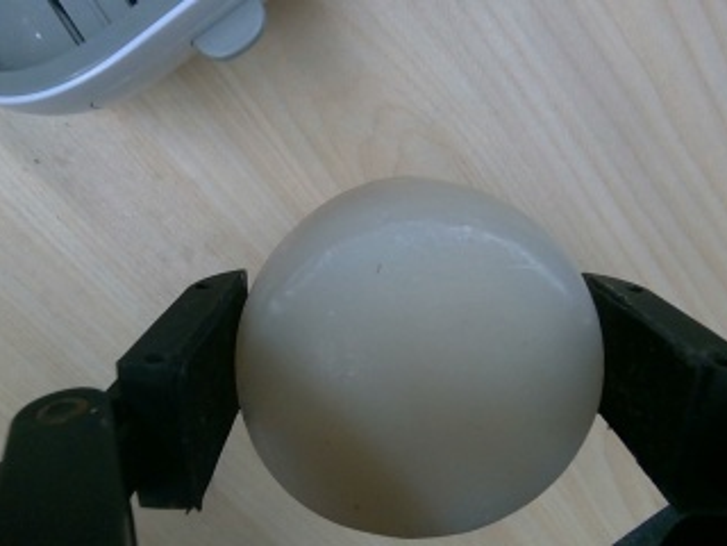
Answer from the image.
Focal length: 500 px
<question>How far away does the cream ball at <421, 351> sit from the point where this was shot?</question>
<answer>Roughly 7.7 cm from the viewpoint.</answer>
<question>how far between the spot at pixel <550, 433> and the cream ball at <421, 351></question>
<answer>Around 2.7 cm.</answer>
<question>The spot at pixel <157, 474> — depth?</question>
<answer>7.0 cm, roughly.</answer>
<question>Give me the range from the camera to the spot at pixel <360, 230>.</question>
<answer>I'd say 7.5 cm.</answer>
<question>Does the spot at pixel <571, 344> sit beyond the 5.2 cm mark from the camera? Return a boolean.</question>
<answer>True</answer>
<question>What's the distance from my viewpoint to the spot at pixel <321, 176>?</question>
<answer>Maybe 17.8 cm.</answer>
